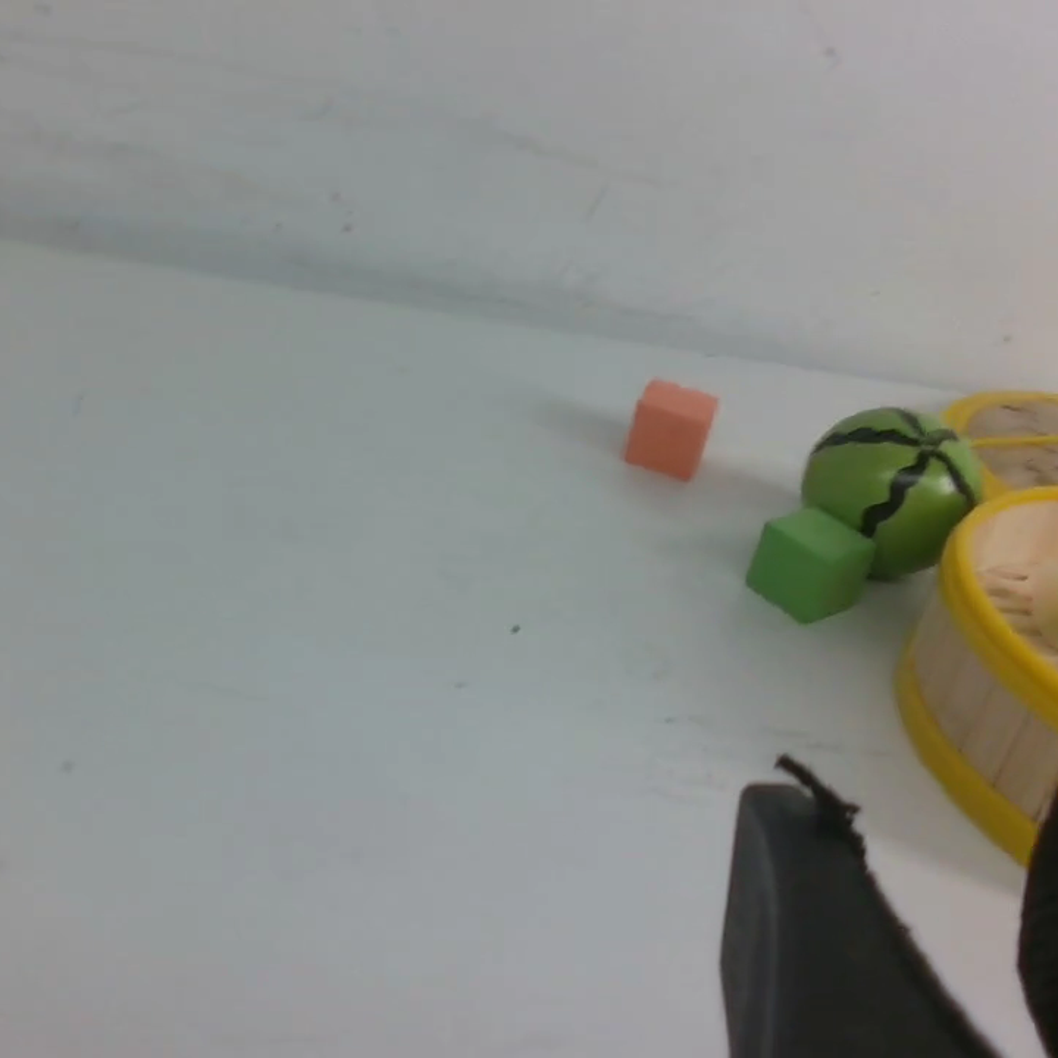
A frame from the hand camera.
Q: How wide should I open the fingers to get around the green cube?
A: 0.047 m
